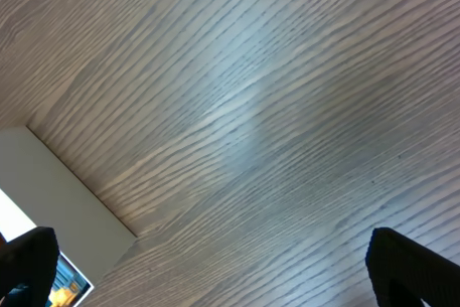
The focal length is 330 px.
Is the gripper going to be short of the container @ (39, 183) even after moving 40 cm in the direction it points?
no
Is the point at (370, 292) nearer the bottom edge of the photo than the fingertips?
yes
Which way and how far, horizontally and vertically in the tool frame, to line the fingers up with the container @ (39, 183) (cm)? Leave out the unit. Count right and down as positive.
(-17.4, 12.2)
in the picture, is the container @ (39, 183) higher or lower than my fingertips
higher
